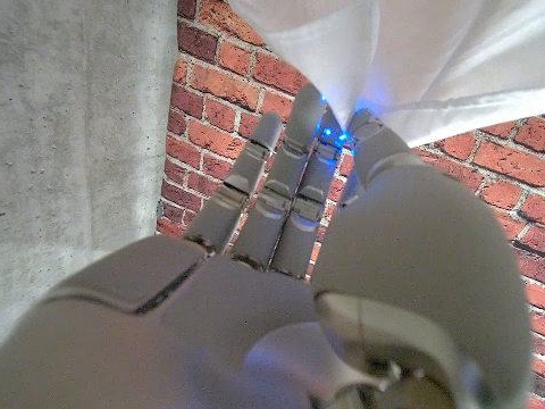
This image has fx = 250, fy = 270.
How much farther from the viewer is point <225, 149> than point <462, 139>? Answer in cm. Roughly is fine. Write numbers in words. Answer: twenty-one centimetres
Can you tell me which is farther away, point <512, 145> or point <140, 113>? Answer: point <140, 113>
Measure how far point <512, 145> and point <140, 113> are from each other. Answer in cm. Roughly is fine. Write numbers in words. Answer: ninety-eight centimetres
Could you check which is nearer to the camera, point <15, 51> or point <32, 178>? Answer: point <15, 51>
